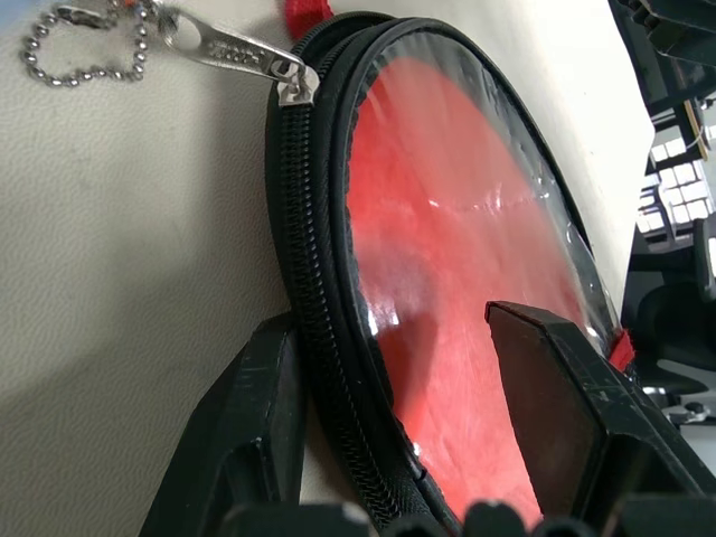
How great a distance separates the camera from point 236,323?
9.2cm

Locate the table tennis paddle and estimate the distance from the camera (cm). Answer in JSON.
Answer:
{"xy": [470, 303], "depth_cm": 13.7}

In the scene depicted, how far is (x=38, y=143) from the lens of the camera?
2.94 inches

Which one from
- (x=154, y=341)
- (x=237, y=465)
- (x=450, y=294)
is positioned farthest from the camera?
(x=450, y=294)

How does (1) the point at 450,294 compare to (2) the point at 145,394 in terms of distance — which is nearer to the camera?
(2) the point at 145,394

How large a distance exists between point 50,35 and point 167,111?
0.87 inches

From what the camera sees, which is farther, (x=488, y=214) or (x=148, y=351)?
(x=488, y=214)

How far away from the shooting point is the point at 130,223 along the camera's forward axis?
0.083 meters

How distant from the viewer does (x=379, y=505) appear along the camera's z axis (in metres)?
0.087

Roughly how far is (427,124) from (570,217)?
135 millimetres

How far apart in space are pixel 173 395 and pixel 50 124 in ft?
0.174

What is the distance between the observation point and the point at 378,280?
106mm

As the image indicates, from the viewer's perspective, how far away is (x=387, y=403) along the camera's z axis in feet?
0.279

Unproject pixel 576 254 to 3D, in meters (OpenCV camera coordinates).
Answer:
(0.113, -0.008, 0.228)

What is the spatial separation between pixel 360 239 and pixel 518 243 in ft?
0.319

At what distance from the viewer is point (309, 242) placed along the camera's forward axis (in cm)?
8.5

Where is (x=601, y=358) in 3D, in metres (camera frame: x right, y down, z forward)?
(0.040, 0.015, 0.072)

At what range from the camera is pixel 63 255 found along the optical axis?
7.4 cm
